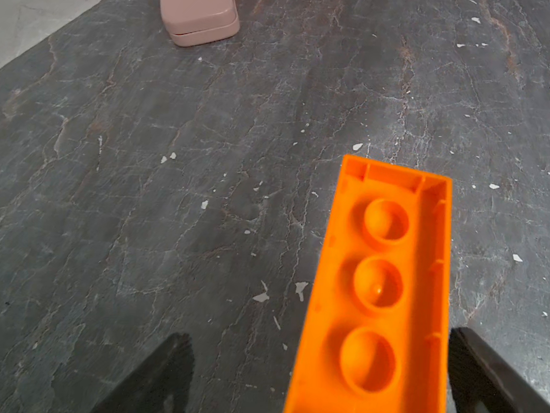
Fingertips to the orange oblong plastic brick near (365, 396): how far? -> 1.1 inches
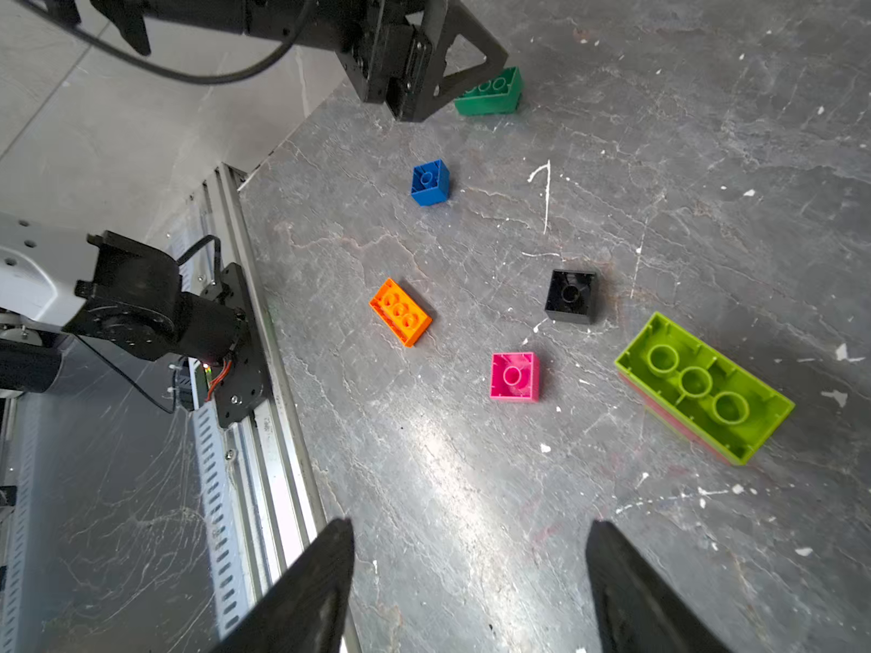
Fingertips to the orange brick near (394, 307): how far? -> 10.4 inches
